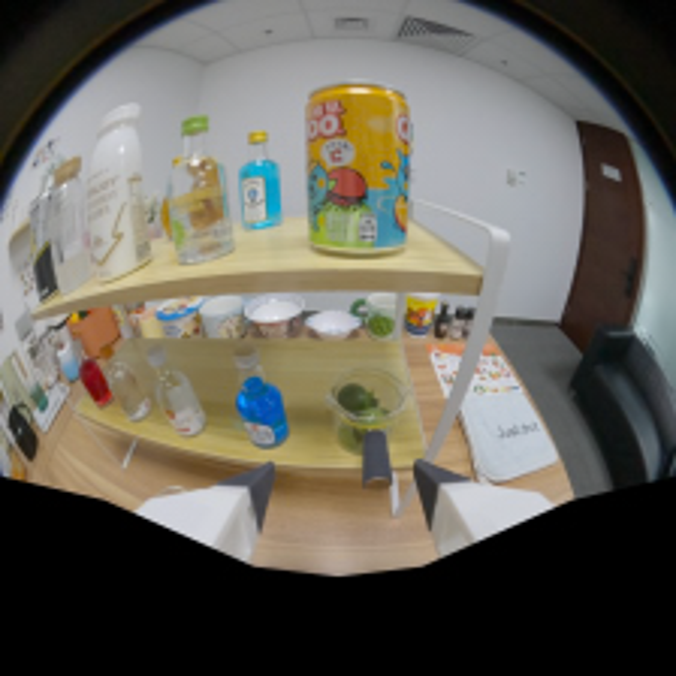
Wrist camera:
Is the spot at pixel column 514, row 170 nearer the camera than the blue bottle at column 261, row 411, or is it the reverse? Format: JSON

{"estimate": "blue bottle at column 261, row 411"}

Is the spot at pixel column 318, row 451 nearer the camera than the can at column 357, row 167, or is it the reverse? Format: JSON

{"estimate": "can at column 357, row 167"}

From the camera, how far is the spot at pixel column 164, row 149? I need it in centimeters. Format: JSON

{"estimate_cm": 104.8}

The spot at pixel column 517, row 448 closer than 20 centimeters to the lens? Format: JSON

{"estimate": false}

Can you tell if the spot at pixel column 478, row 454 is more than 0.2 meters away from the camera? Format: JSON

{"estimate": true}

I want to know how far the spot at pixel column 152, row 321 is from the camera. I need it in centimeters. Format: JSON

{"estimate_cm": 59.6}

